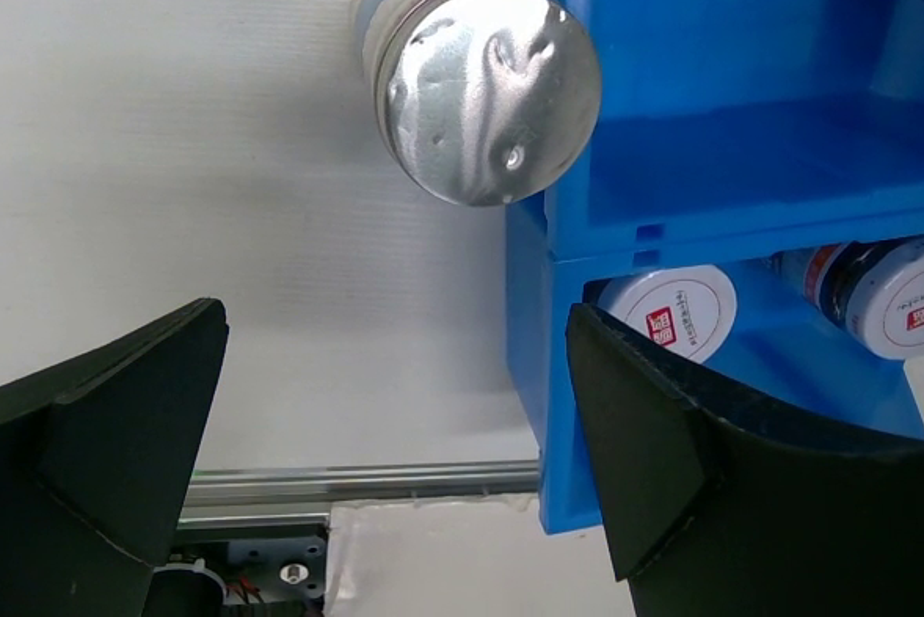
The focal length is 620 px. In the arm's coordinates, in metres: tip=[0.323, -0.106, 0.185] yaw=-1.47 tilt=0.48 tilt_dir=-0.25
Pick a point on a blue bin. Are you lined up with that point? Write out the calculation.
Blue bin: at (763, 129)
Going straight down, the gripper lands at: (345, 132)
Error right in the picture ~ 0.197 m
Error up in the picture ~ 0.004 m
Picture right, in the arm's axes = (cos(yaw), sin(yaw)) = (cos(-1.47), sin(-1.47)) = (0.101, -0.995)
Picture up, in the arm's axes = (-sin(yaw), cos(yaw)) = (0.995, 0.101)
Move = error right * picture right + error up * picture up = 0.197 * (0.101, -0.995) + 0.004 * (0.995, 0.101) = (0.024, -0.196) m
Target = tip + move = (0.323, -0.106) + (0.024, -0.196) = (0.347, -0.302) m
Length of the move = sqrt(0.024**2 + (-0.196)**2) = 0.197 m
Lined up (within 0.02 m)? 0.197 >= 0.02, so no
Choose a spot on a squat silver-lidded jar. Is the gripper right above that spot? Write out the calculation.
Squat silver-lidded jar: at (480, 71)
Going straight down, the gripper lands at: (345, 132)
Error right in the picture ~ 0.027 m
Error up in the picture ~ 0.053 m
Picture right, in the arm's axes = (cos(yaw), sin(yaw)) = (cos(-1.47), sin(-1.47)) = (0.101, -0.995)
Picture up, in the arm's axes = (-sin(yaw), cos(yaw)) = (0.995, 0.101)
Move = error right * picture right + error up * picture up = 0.027 * (0.101, -0.995) + 0.053 * (0.995, 0.101) = (0.055, -0.022) m
Target = tip + move = (0.323, -0.106) + (0.055, -0.022) = (0.378, -0.128) m
Length of the move = sqrt(0.055**2 + (-0.022)**2) = 0.059 m
Lined up (within 0.02 m)? 0.059 >= 0.02, so no
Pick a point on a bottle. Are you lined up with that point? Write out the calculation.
Bottle: at (683, 310)
Going straight down, the gripper lands at: (345, 132)
Error right in the picture ~ 0.133 m
Error up in the picture ~ -0.057 m
Picture right, in the arm's axes = (cos(yaw), sin(yaw)) = (cos(-1.47), sin(-1.47)) = (0.101, -0.995)
Picture up, in the arm's axes = (-sin(yaw), cos(yaw)) = (0.995, 0.101)
Move = error right * picture right + error up * picture up = 0.133 * (0.101, -0.995) + (-0.057) * (0.995, 0.101) = (-0.043, -0.138) m
Target = tip + move = (0.323, -0.106) + (-0.043, -0.138) = (0.280, -0.244) m
Length of the move = sqrt((-0.043)**2 + (-0.138)**2) = 0.145 m
Lined up (within 0.02 m)? 0.145 >= 0.02, so no
